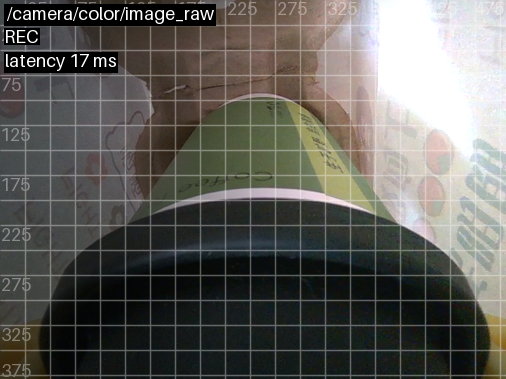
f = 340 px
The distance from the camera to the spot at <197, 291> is 2.4 inches.
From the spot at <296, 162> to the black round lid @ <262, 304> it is 1.6 inches.
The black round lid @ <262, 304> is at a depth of 2.3 inches.
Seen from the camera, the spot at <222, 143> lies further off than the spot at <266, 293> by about 1.7 inches.
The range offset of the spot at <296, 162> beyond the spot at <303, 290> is 1.0 inches.
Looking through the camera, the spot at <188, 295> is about 2.4 inches away.
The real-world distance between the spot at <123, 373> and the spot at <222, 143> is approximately 2.7 inches.
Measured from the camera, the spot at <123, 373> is 2.0 inches away.
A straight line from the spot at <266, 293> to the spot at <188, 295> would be 0.6 inches long.
